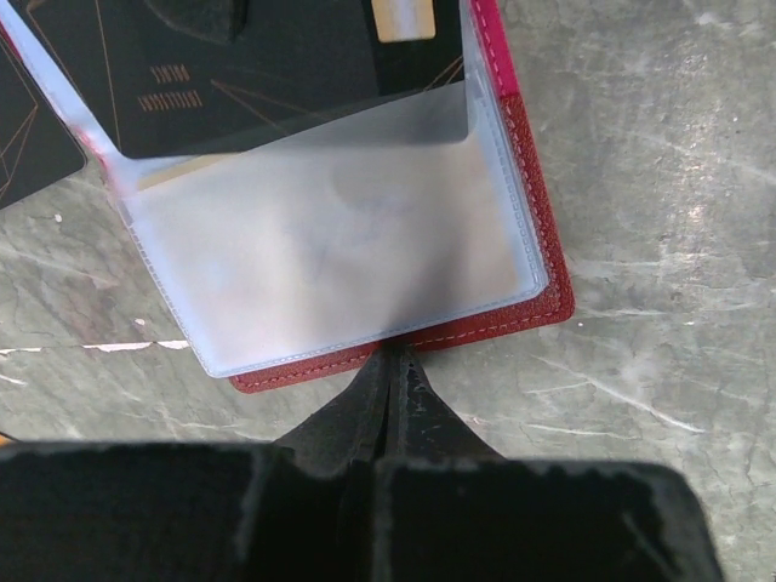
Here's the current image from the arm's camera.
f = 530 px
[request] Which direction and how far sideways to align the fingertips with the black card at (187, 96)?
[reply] 0.042 m to the left
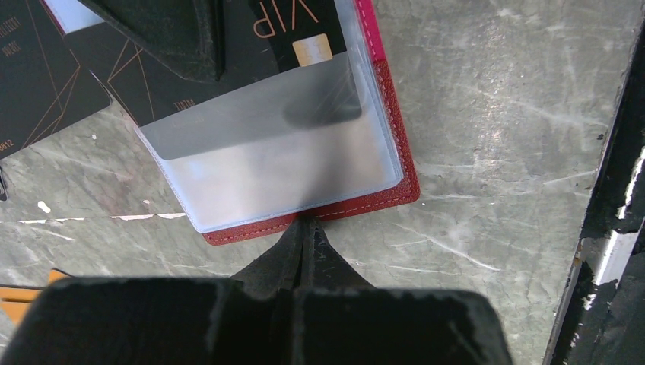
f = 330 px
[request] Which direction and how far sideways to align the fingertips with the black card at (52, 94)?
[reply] 0.106 m to the left
